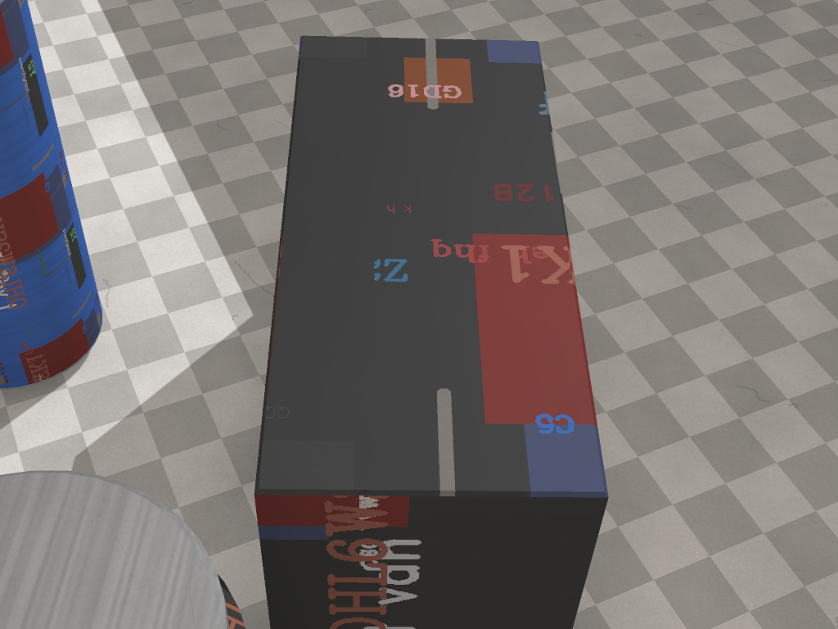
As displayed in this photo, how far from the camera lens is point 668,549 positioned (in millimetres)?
326

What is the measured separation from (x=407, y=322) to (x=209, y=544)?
0.11m

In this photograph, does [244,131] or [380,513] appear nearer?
[380,513]

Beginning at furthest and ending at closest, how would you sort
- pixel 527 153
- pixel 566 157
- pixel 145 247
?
pixel 566 157 > pixel 145 247 > pixel 527 153

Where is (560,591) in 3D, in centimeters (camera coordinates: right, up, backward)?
(3.1, -6.1, -25.0)

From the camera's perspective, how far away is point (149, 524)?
20.9 centimetres

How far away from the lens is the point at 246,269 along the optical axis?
39.8 cm

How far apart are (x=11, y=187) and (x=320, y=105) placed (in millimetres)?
85

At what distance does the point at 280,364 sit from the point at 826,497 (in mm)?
185

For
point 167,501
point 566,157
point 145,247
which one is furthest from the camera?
point 566,157

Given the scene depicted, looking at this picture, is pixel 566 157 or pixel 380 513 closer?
pixel 380 513

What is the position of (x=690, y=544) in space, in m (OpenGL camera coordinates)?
(0.078, -0.066, -0.327)

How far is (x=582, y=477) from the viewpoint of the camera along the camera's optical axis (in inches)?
8.90

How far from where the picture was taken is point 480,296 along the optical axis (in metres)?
0.26

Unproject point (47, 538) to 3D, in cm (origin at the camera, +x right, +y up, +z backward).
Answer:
(-6.7, -4.0, -20.6)

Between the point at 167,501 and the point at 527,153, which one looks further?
the point at 167,501

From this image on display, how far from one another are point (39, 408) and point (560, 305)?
0.18m

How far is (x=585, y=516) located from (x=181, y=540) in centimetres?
8.0

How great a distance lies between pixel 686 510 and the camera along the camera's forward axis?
335mm

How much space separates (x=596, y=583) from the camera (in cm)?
31.8

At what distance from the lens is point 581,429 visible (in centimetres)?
23.4

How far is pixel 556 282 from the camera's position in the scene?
10.38 inches
